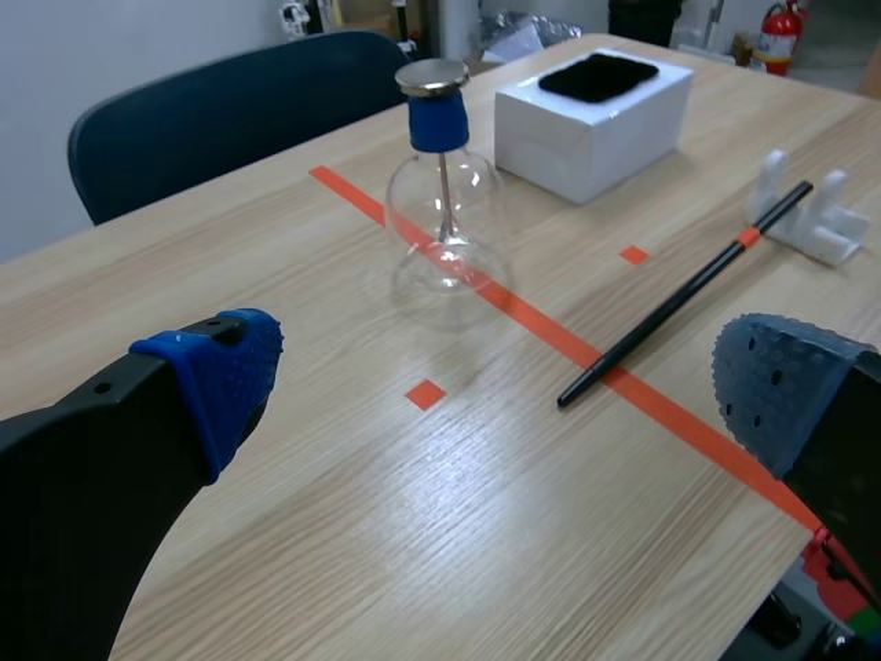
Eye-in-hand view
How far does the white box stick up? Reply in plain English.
I'd say 7.8 centimetres.
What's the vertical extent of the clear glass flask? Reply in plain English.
It stands 15.2 centimetres high.
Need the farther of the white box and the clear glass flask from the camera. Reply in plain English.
The white box is the more distant one.
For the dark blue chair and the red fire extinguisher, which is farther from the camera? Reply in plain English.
That would be the red fire extinguisher.
